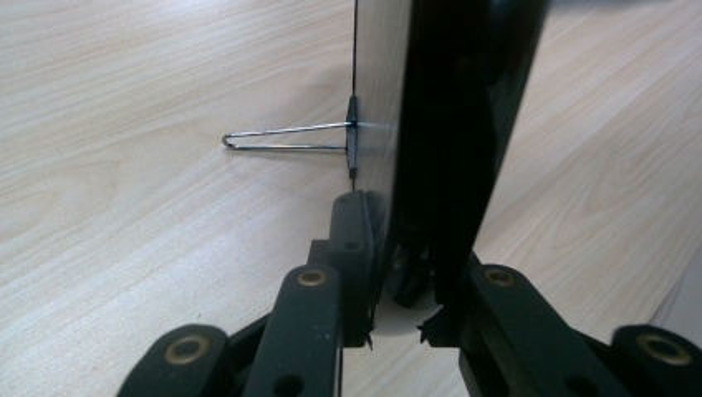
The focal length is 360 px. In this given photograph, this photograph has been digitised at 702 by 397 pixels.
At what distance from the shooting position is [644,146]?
0.281m

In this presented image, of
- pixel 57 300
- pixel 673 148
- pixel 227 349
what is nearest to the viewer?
pixel 227 349

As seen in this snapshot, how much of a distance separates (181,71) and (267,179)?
87mm

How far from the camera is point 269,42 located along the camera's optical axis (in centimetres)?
23.9

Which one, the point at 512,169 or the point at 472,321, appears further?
the point at 512,169

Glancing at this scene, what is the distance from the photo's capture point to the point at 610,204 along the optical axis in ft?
0.824

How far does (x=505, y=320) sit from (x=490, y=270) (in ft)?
0.051

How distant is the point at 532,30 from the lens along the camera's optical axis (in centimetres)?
4.2

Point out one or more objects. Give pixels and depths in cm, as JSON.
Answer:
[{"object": "dark plate", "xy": [451, 124], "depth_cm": 4.9}]

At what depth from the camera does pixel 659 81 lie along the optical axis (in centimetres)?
31.5

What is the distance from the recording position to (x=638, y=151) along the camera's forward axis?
277 millimetres

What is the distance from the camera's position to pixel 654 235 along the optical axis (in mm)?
250

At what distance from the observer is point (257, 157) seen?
0.207 metres

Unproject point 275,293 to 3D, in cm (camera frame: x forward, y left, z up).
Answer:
(18.3, 3.8, -4.8)

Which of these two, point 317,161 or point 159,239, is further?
point 317,161

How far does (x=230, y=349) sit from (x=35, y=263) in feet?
0.531

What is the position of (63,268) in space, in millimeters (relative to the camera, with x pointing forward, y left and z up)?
(166, 134, -33)

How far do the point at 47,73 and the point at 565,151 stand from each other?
1.089 ft
